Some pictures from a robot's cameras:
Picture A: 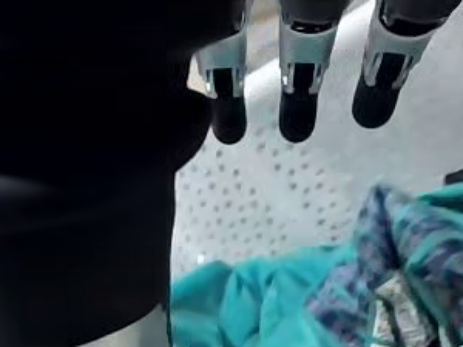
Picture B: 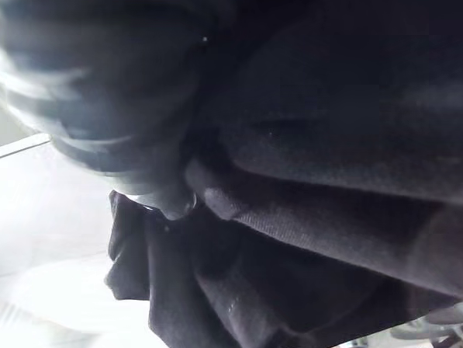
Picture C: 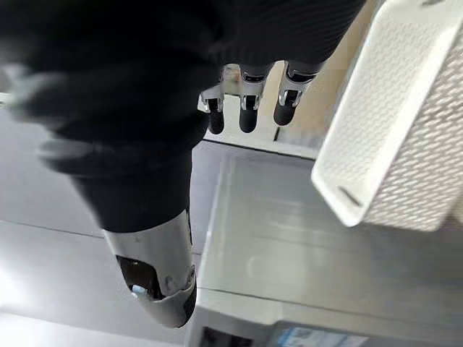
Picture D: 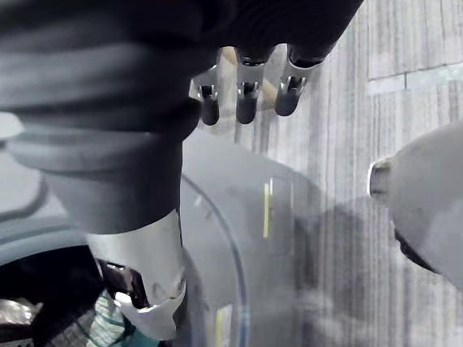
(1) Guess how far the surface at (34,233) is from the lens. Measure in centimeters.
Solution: 16.6 cm.
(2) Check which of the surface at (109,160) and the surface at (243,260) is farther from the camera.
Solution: The surface at (243,260).
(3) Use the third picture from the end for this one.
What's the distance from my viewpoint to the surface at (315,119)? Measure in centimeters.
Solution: 5.8 cm.
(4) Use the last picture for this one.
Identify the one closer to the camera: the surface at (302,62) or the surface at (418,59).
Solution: The surface at (302,62).
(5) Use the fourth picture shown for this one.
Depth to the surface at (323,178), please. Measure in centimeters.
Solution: 50.9 cm.
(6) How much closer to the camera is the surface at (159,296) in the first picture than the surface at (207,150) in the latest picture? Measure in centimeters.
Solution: 25.4 cm.
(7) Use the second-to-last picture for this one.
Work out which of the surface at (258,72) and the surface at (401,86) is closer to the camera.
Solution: The surface at (258,72).
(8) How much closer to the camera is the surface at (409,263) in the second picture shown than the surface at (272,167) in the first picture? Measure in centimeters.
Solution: 19.6 cm.
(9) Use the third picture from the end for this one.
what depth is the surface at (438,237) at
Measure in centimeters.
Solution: 5.8 cm.
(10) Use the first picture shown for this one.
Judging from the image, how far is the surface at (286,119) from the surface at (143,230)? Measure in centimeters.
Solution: 12.1 cm.
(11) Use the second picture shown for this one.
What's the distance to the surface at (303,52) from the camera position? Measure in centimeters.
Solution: 5.3 cm.
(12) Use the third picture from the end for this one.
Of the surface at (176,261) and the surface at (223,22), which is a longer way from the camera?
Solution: The surface at (176,261).
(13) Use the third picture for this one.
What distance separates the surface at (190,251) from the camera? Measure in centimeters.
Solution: 7.5 cm.
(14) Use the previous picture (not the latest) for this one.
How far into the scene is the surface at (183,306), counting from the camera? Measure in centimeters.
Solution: 7.9 cm.
